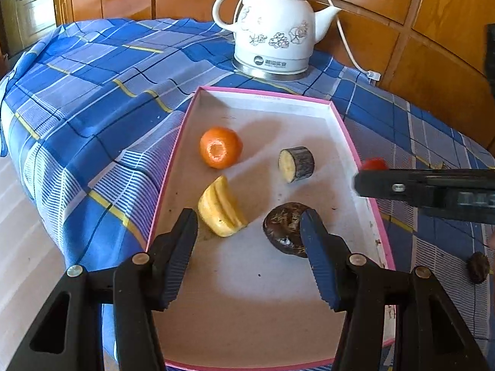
**Before the grasp: does the dark-skinned slice fit within a 80 millimeters grip aperture? Format: JSON**
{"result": true}

**In this image, which is closer: the brown round fruit or the white kettle? Format: JSON**
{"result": "brown round fruit"}

**Which of the two, the dark-skinned slice or the pink-rimmed white tray, is further from the camera? Format: JSON**
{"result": "dark-skinned slice"}

